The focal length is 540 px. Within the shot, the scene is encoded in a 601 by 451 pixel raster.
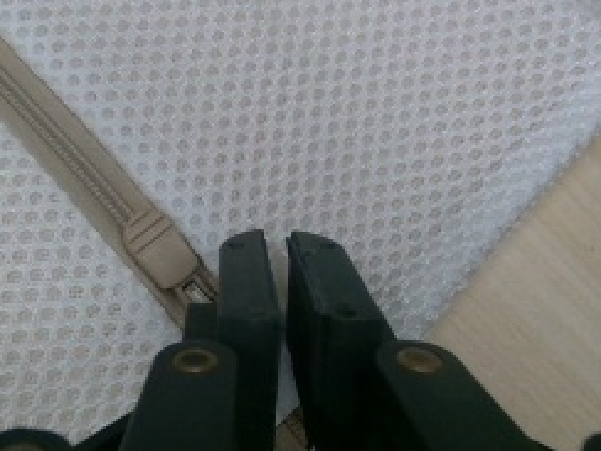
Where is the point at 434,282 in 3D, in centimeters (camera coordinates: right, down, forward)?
(2.7, 1.2, 11.3)

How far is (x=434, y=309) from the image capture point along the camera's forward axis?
0.366 ft

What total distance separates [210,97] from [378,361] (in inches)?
2.97

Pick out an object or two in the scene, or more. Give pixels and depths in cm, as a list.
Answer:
- tan slider (158,250): 9.7 cm

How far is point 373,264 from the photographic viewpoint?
10.7 cm

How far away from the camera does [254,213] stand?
4.06 inches

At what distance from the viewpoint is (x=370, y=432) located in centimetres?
6.8

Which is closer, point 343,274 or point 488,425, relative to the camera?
point 488,425

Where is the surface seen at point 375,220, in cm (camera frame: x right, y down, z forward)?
(1.5, -0.1, 11.1)

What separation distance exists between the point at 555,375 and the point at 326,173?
0.066 meters

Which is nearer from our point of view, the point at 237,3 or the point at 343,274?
the point at 343,274

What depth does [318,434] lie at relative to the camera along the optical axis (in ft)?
0.236

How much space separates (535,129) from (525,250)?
0.092 ft

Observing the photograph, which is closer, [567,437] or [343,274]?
[343,274]

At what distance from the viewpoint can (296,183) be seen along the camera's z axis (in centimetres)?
10.7

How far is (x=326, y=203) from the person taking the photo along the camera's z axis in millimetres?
106

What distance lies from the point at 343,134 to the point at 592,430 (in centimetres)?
8.3

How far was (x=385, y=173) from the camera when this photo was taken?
4.85 inches
